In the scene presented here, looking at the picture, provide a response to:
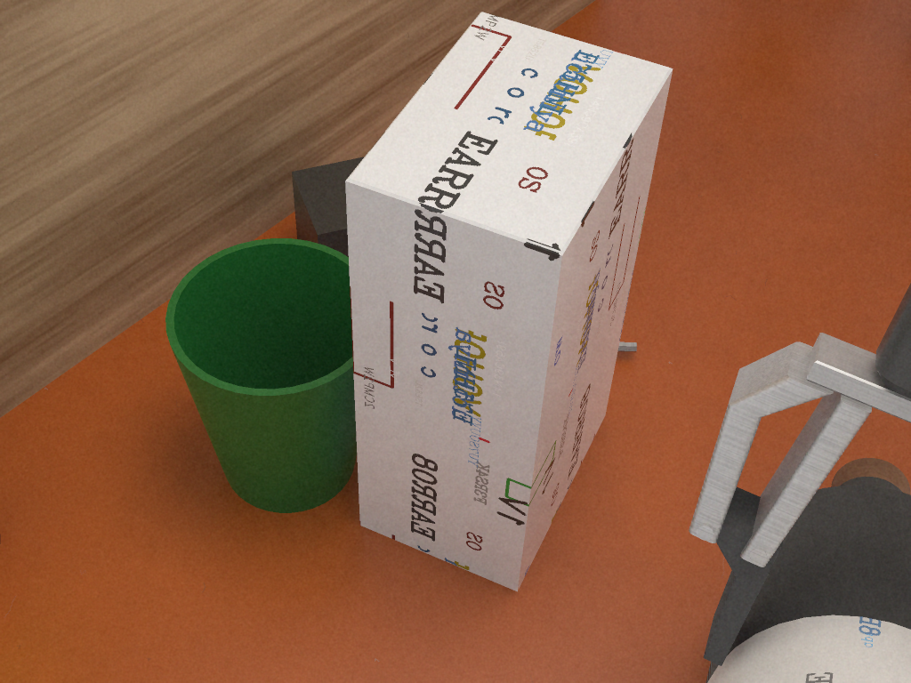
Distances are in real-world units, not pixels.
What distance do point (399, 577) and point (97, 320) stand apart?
0.585 ft

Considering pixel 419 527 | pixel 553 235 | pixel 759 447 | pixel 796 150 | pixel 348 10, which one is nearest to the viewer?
pixel 553 235

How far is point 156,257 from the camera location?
1.851ft

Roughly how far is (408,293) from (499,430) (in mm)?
60

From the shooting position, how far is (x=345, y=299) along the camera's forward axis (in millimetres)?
491

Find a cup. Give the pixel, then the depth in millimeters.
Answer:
[271, 342], 518 millimeters

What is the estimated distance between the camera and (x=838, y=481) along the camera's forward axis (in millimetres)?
494

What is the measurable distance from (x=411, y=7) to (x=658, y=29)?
0.614 ft

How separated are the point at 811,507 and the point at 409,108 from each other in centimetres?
18.2

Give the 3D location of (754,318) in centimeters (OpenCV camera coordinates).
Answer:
(13.9, -1.0, 59.1)

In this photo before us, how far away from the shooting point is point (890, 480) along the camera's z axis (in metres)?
0.48

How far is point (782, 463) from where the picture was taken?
1.157 ft

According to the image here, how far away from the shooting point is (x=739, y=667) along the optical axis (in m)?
0.35

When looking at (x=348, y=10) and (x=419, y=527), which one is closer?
(x=419, y=527)

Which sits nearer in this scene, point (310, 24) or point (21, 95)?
point (21, 95)

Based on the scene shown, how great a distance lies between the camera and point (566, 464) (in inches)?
19.46

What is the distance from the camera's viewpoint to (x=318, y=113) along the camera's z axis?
1.975 ft

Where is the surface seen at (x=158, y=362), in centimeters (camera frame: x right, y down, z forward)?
(-13.1, 0.9, 56.2)
